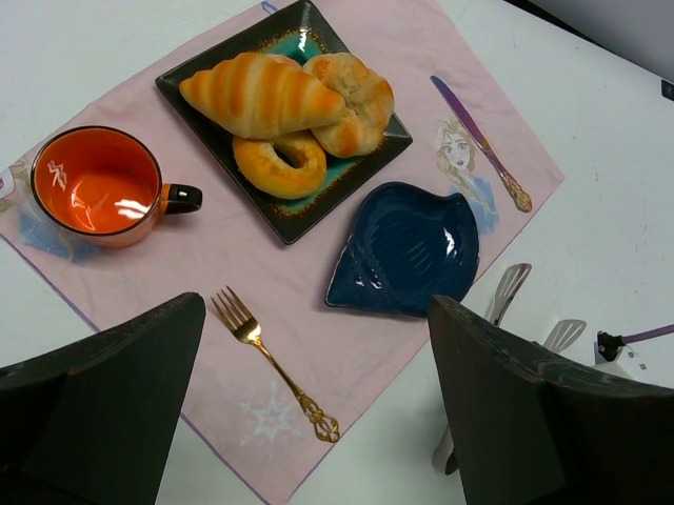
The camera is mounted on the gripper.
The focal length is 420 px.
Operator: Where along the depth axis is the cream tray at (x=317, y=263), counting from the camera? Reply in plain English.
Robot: This photo doesn't show any cream tray.
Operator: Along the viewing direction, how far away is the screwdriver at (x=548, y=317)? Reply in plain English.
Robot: I can't answer that: there isn't a screwdriver in the photo.
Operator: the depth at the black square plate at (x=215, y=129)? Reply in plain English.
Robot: The camera sees the black square plate at (x=215, y=129) at a depth of 40.9 cm.
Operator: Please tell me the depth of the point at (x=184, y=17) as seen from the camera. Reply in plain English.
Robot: The depth of the point at (x=184, y=17) is 43.5 cm.
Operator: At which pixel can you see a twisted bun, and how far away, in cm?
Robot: (x=353, y=100), 42.8 cm
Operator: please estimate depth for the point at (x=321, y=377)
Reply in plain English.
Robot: The camera's distance to the point at (x=321, y=377) comes out to 43.8 cm.
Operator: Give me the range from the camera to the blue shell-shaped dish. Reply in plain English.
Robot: The camera's distance to the blue shell-shaped dish comes out to 47.3 cm.
